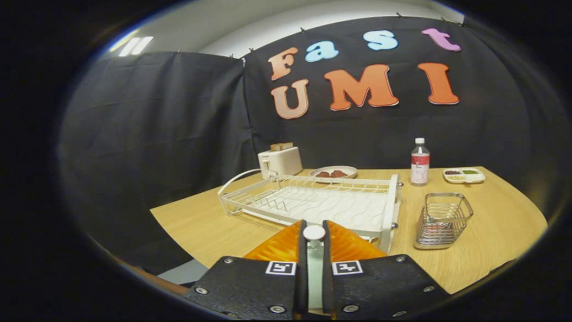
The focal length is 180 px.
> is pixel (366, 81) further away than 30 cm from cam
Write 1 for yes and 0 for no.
1
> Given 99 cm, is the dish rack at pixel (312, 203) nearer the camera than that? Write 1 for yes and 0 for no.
1
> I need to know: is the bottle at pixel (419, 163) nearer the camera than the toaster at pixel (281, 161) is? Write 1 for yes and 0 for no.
1
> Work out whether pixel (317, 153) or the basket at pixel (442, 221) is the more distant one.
pixel (317, 153)
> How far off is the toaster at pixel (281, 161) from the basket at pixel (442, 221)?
62.0 cm
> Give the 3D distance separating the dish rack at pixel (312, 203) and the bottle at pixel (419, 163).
35.6 cm
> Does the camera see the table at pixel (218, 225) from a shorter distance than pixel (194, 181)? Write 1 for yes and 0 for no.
1
